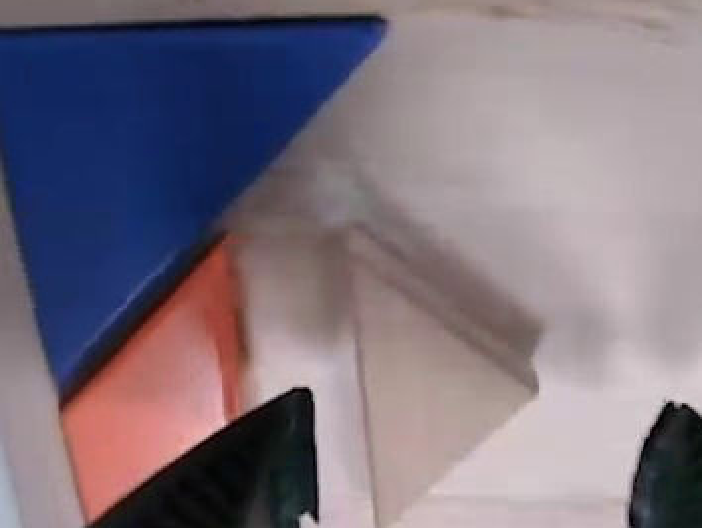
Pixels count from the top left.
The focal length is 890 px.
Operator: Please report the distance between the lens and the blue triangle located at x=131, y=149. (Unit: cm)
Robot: 10.9
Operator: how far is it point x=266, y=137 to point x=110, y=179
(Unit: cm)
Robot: 2.0
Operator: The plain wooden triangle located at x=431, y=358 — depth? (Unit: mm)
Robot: 123
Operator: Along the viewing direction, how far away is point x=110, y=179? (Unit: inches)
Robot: 4.3
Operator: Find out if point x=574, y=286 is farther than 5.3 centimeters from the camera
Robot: Yes.
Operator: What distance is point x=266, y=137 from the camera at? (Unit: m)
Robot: 0.107
